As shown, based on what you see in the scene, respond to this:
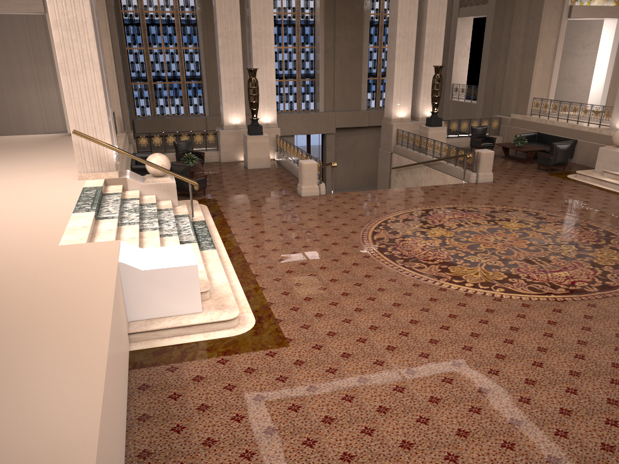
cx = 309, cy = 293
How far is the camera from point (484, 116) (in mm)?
21376

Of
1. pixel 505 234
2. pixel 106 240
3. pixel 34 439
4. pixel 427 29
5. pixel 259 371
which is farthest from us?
pixel 427 29

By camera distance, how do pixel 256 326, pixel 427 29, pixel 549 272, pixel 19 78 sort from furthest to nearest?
pixel 19 78 → pixel 427 29 → pixel 549 272 → pixel 256 326

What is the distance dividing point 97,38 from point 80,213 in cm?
387

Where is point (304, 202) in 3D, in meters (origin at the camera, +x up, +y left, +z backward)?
(2.12, 0.12, -12.48)

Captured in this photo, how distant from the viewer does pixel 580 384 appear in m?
5.65

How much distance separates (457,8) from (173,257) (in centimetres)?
2081

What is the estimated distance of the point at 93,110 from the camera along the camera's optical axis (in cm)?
999

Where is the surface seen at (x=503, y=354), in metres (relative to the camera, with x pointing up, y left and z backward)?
(-0.72, -2.26, -6.22)

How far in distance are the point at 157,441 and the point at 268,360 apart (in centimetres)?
166

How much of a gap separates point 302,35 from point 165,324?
67.2 feet

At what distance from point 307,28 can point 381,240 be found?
1708cm

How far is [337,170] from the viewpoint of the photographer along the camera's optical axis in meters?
25.9

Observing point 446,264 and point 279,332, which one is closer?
point 279,332

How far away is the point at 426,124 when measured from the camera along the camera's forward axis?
692 inches

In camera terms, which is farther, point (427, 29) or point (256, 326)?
point (427, 29)

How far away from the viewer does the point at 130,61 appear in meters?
21.9

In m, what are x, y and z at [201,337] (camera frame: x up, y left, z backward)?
(-0.55, 1.34, -6.62)

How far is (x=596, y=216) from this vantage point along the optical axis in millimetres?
11301

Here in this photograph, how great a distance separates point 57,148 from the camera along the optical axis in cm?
1378

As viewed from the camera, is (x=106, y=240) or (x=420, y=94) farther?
(x=420, y=94)

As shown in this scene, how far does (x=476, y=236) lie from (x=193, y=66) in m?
17.2

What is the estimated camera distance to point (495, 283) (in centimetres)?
812
